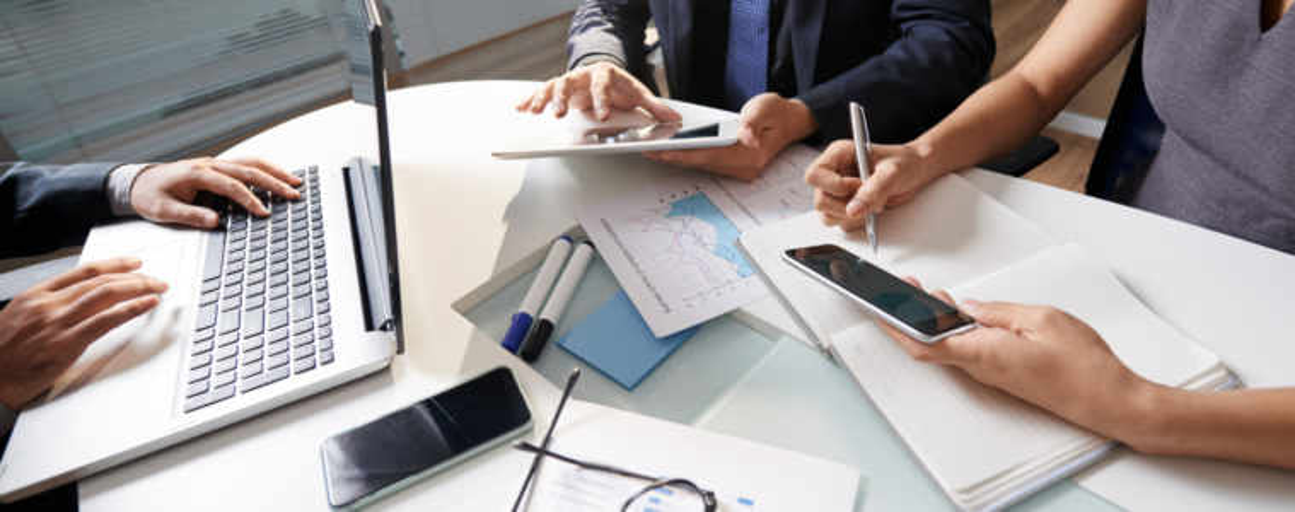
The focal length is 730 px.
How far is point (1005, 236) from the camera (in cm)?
58.7
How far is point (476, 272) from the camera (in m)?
0.611
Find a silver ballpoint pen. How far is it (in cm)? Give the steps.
Position in the image: (864, 161)
Edge pixels: (855, 103), (876, 255)
Apparent size = √((876 - 855)² + (255 - 103)²) = 153 px
Real size ≈ 13.6 cm
Distance from the camera = focal length × real size / apparent size = 730 × 13.6 / 153 = 64.9 cm
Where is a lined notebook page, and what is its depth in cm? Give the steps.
Position in the image: (990, 415)
Edge pixels: (888, 418), (1157, 316)
Apparent size = √((1157 - 888)² + (418 - 316)²) = 288 px
Real size ≈ 19.0 cm
Distance from the camera = focal length × real size / apparent size = 730 × 19.0 / 288 = 48.2 cm
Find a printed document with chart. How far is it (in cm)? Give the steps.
Position in the image: (693, 239)
Edge pixels: (616, 279), (816, 154)
Apparent size = √((816 - 616)² + (279 - 154)²) = 236 px
Real size ≈ 20.6 cm
Distance from the camera = focal length × real size / apparent size = 730 × 20.6 / 236 = 63.7 cm
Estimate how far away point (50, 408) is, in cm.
50.1
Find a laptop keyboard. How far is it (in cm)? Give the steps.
Position in the image: (261, 299)
Edge pixels: (227, 398), (309, 168)
Apparent size = √((309 - 227)² + (398 - 168)²) = 244 px
Real size ≈ 19.2 cm
Distance from the camera = focal length × real size / apparent size = 730 × 19.2 / 244 = 57.4 cm
